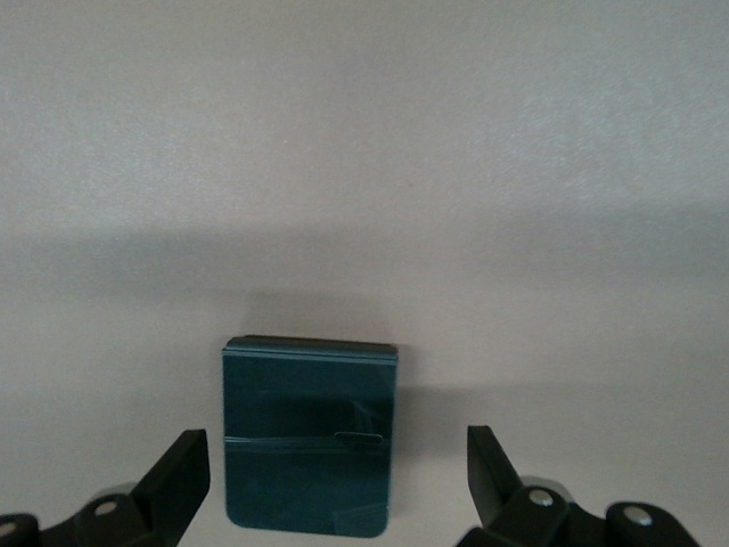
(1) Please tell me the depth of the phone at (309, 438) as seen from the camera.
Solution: ~17.8 cm.
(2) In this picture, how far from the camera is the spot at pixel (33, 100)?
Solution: ~18.0 cm.
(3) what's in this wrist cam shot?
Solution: A glossy dark teal device that looks like a folded flip phone sits on a plain pale surface, with two black gripper fingers at the bottom of the frame.
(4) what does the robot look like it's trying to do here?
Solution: Probably lining up to grasp the dark device
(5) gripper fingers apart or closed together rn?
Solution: Apart
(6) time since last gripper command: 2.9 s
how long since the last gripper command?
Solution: It's been 2.9 s since the last gripper command.
